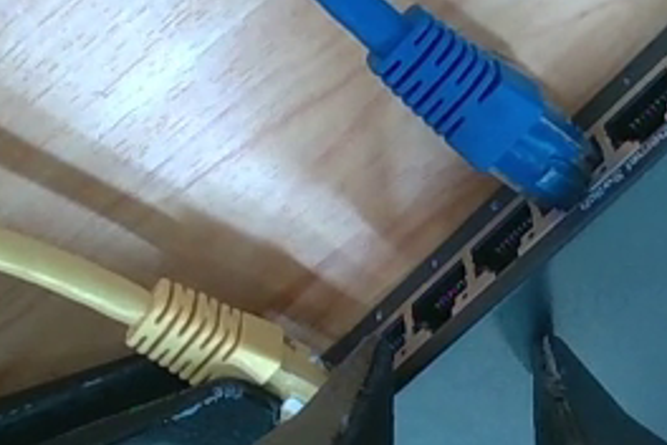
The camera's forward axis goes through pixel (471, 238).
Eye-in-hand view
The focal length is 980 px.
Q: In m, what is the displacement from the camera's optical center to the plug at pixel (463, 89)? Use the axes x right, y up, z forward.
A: (-0.001, 0.020, 0.131)
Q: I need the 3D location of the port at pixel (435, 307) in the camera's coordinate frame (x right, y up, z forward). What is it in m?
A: (-0.006, -0.011, 0.156)
